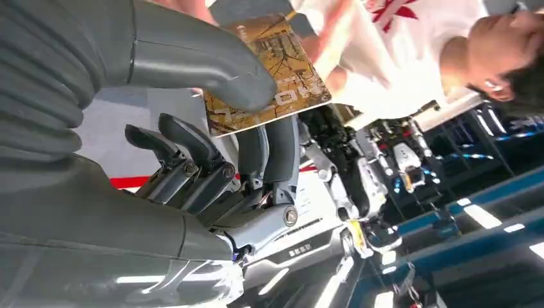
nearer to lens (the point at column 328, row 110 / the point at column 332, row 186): the point at column 332, row 186
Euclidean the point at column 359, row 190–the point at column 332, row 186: 0.2 m
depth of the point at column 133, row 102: 2.0 m
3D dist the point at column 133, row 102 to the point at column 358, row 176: 1.7 m
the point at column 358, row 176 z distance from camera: 1.8 m
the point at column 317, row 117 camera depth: 2.0 m
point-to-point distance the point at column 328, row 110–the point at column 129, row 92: 1.4 m
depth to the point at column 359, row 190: 1.8 m
